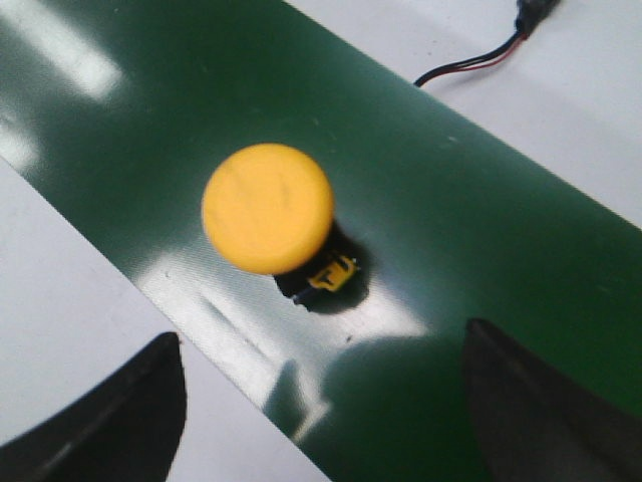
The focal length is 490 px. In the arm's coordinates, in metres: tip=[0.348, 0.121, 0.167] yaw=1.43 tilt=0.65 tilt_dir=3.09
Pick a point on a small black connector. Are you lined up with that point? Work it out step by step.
Small black connector: pixel (532, 19)
Spot straight below the gripper: (344, 369)
Offset right in the image: about 0.111 m
Offset up in the image: about 0.192 m
Image right, in the arm's axes = (cos(yaw), sin(yaw)) = (cos(1.43), sin(1.43)) = (0.140, 0.990)
Image up, in the arm's axes = (-sin(yaw), cos(yaw)) = (-0.990, 0.140)
Move = offset right * image right + offset up * image up = 0.111 * (0.140, 0.990) + 0.192 * (-0.990, 0.140) = (-0.175, 0.137) m
Target = tip + move = (0.348, 0.121) + (-0.175, 0.137) = (0.173, 0.258) m
Length of the move = sqrt((-0.175)^2 + 0.137^2) = 0.222 m
Lined up (within 0.02 m)? 0.222 >= 0.02, so no
